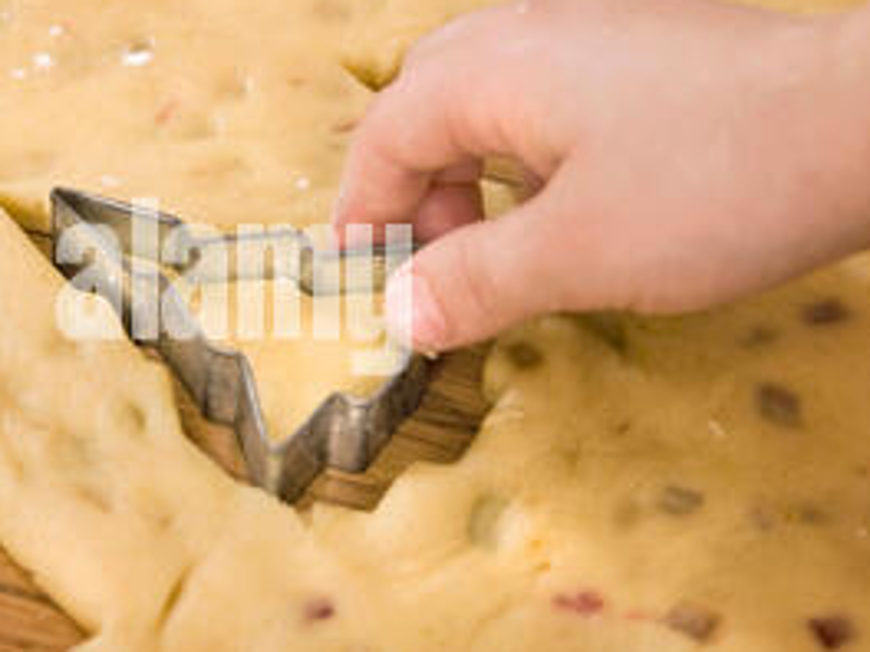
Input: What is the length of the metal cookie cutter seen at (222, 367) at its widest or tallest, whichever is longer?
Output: Roughly 6.8cm
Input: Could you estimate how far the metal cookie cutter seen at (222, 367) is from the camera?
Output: Roughly 45.9cm
